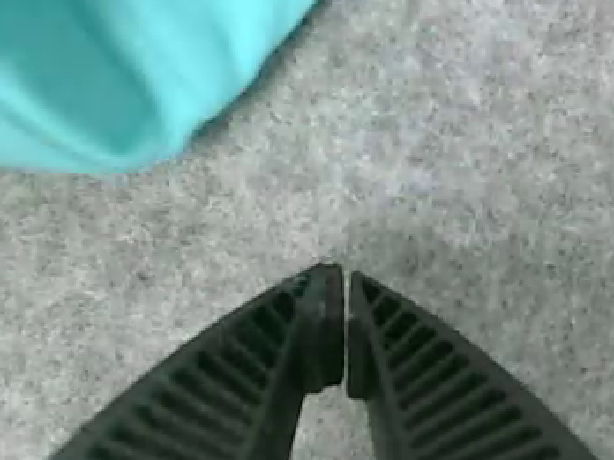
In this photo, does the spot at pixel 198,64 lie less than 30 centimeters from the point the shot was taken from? Yep
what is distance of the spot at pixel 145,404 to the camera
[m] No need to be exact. 0.10 meters
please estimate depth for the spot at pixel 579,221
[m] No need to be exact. 0.13 meters
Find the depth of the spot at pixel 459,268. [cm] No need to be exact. 14 centimeters
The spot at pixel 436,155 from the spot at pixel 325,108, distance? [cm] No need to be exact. 2 centimeters
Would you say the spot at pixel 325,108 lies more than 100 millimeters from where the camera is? Yep
